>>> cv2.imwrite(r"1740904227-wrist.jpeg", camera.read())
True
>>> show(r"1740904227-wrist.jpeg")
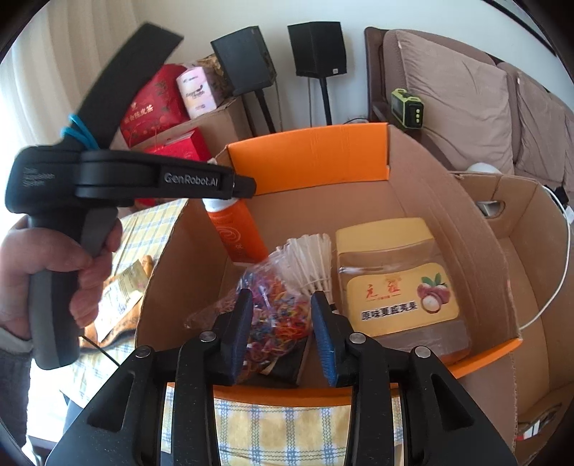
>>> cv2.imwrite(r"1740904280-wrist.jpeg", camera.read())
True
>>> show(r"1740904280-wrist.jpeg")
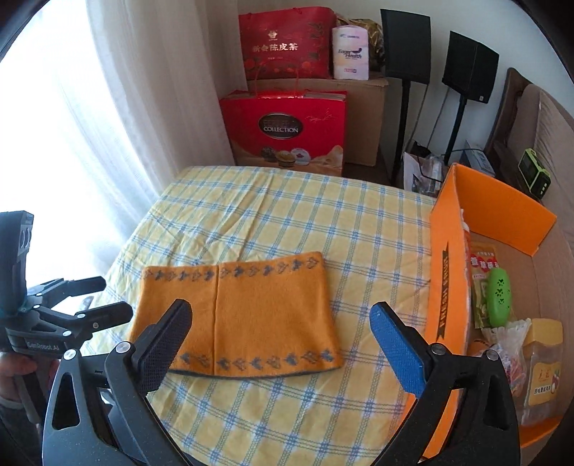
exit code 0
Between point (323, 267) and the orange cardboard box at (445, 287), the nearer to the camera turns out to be the orange cardboard box at (445, 287).
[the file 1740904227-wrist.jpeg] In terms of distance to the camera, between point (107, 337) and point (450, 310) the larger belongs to point (107, 337).
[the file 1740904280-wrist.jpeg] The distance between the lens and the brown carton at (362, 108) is 47.2 centimeters.
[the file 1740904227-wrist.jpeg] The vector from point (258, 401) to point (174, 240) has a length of 15.0 centimeters.
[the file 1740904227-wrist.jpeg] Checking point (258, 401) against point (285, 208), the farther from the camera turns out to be point (285, 208).
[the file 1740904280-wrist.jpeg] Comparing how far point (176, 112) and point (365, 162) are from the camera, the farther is point (365, 162).
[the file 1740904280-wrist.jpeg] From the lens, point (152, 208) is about 34.1 centimeters away.
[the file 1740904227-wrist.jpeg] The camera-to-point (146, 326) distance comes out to 12.7 centimeters.
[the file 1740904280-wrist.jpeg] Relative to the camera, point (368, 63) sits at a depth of 40.5 centimeters.
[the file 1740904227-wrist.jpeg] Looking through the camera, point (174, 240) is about 18.0 centimeters away.
